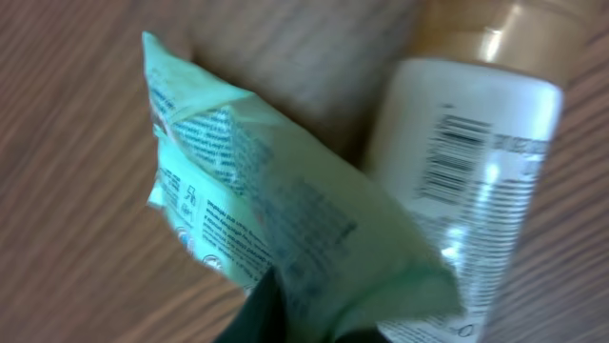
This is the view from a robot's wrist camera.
camera to the tube seen at x=476, y=181 distance pls
Answer in inches. Reply in plain English.
Answer: From where the picture was taken, the tube seen at x=476, y=181 is about 3.6 inches away.
i need the depth for the packet seen at x=276, y=210
Answer in inches. Reply in plain English.
Answer: From where the picture was taken, the packet seen at x=276, y=210 is about 3.3 inches away.
What's the depth of the spot at x=403, y=142 in this frame? Answer in inches. Reply in plain English.
Answer: Measured from the camera, the spot at x=403, y=142 is 3.9 inches away.
Now determine: the spot at x=424, y=204 or the spot at x=228, y=58, which is farther from the camera? Reply in plain English.
Answer: Of the spot at x=424, y=204 and the spot at x=228, y=58, the one with the larger depth is the spot at x=228, y=58.
